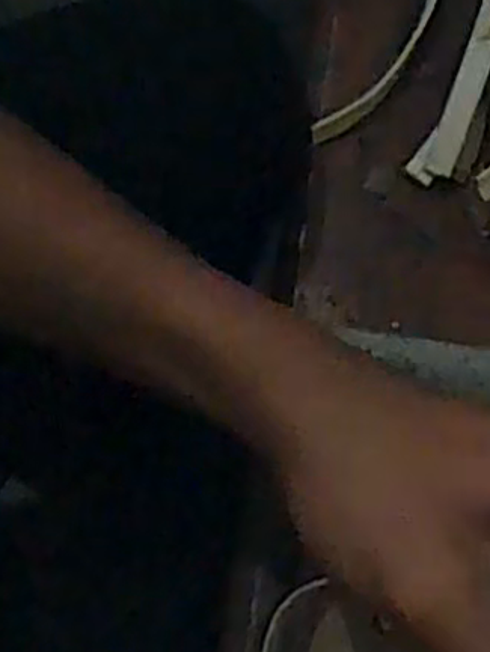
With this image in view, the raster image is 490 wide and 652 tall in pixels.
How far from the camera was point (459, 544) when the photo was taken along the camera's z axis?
0.800ft

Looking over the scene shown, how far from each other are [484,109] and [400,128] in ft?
0.12

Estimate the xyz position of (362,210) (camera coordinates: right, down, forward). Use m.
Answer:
(0.052, -0.052, 0.439)

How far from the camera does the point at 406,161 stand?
44.0 centimetres

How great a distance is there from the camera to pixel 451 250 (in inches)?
17.02

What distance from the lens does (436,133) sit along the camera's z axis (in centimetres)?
43.8

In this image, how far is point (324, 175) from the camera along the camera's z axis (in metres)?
0.44

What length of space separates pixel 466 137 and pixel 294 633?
222 mm

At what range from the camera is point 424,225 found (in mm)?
436

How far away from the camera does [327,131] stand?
1.436 ft

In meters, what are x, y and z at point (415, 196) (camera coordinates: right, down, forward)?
(0.076, -0.058, 0.439)

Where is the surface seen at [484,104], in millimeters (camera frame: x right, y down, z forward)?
(105, -98, 434)

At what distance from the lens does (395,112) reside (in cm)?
44.8

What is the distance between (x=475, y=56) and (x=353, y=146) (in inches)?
2.62

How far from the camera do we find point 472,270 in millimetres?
433
